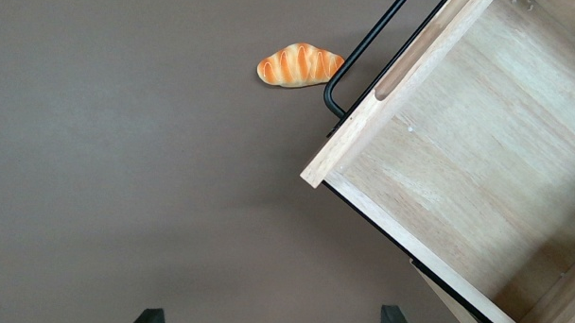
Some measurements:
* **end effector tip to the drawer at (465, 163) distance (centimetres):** 29
